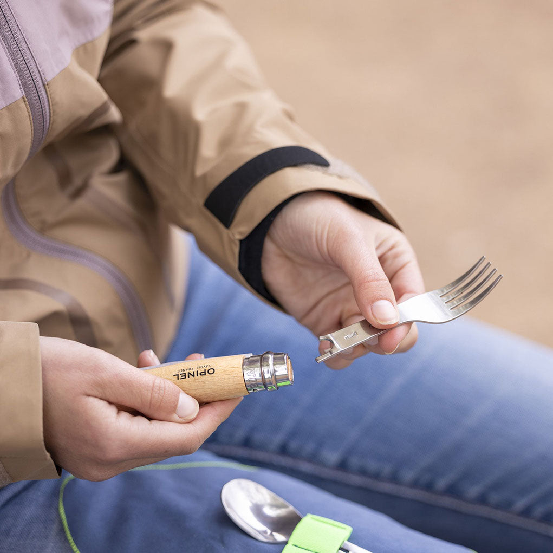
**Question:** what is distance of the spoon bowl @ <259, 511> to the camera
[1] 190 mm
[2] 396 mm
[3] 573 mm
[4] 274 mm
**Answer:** 3

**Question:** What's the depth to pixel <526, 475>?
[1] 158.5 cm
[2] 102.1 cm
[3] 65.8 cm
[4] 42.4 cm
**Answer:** 3

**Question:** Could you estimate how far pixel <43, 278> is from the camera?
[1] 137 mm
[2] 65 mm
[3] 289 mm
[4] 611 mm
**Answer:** 4

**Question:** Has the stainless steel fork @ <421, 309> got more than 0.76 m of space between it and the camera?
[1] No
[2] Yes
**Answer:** 1

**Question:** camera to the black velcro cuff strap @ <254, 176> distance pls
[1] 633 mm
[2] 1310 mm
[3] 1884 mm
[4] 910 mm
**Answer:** 1

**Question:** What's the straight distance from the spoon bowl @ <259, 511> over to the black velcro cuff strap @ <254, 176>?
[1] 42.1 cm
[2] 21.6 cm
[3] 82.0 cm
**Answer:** 2

